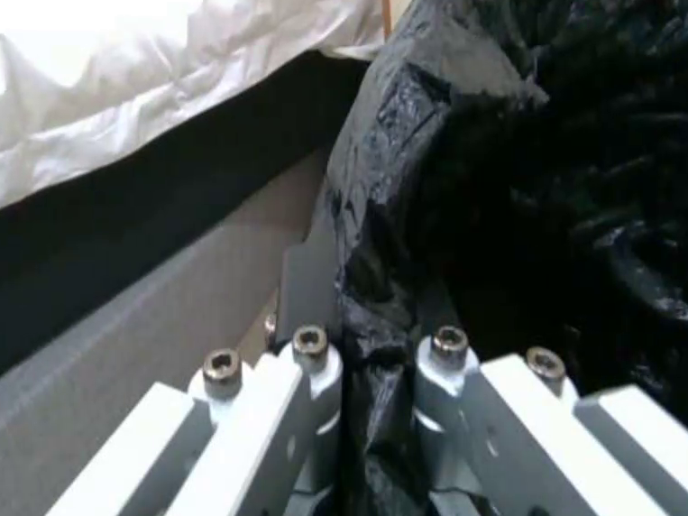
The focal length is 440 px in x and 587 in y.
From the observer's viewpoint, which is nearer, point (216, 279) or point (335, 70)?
point (216, 279)

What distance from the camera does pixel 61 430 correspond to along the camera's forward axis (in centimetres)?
42.5

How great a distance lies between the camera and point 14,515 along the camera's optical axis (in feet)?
1.287

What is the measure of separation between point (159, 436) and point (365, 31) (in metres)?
0.724

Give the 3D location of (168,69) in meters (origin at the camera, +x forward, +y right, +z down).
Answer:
(0.442, -0.184, -0.148)

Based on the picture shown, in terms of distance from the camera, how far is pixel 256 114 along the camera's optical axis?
2.015ft

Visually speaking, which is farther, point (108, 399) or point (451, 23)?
point (108, 399)

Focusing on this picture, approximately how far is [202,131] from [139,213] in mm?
112

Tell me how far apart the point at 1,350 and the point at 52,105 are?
18.3cm

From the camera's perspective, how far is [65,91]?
355 millimetres

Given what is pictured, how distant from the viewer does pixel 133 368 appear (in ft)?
1.637

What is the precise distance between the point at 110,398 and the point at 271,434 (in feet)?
1.569

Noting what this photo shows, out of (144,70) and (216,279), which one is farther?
(216,279)

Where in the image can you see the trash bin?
[564, 140]

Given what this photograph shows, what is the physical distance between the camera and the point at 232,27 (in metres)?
0.490

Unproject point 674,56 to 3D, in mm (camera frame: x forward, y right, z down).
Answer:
(158, 113, -52)

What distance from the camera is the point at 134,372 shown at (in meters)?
0.501

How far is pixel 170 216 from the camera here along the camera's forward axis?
0.526 meters
